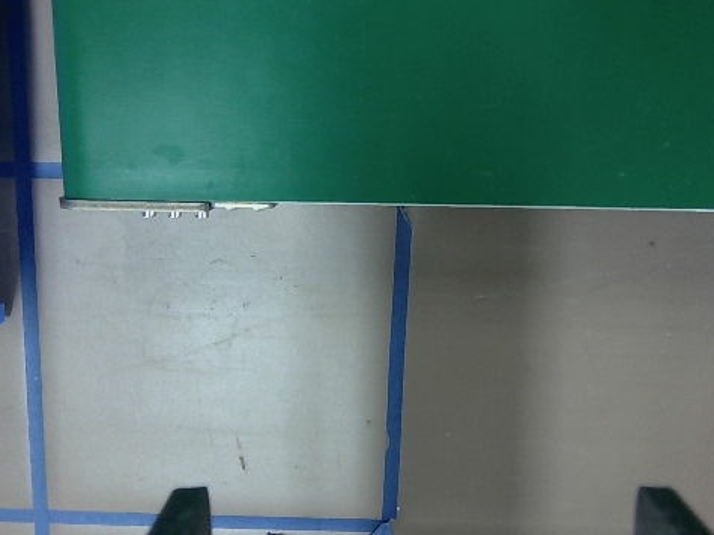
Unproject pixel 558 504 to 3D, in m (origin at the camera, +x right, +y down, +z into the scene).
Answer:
(0.140, 0.165, 0.485)

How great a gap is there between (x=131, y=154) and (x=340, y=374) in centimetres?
19.6

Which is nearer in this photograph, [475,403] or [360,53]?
[360,53]

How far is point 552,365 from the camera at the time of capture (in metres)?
0.464

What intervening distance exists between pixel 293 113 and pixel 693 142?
0.694 ft

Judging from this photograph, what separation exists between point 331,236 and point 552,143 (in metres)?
0.152

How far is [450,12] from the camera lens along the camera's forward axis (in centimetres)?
35.2

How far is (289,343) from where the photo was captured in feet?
1.518

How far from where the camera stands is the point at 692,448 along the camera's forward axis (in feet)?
1.561

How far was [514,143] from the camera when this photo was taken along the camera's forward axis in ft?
1.195

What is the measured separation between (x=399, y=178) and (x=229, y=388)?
0.196 meters

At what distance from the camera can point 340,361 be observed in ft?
1.525

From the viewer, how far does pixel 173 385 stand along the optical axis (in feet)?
1.540

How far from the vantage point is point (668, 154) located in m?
0.364

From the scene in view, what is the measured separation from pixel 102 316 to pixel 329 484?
190 mm

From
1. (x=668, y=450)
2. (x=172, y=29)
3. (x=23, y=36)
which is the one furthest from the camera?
(x=668, y=450)

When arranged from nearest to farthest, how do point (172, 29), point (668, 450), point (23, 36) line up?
point (172, 29) < point (23, 36) < point (668, 450)

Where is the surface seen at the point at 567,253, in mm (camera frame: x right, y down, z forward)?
(136, -9, 447)

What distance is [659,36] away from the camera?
35.3 cm

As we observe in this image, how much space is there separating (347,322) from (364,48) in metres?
0.181

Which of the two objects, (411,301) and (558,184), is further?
(411,301)

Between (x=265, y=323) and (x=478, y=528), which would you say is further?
(x=478, y=528)

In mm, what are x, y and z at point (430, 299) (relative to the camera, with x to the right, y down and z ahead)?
(48, 21, 455)
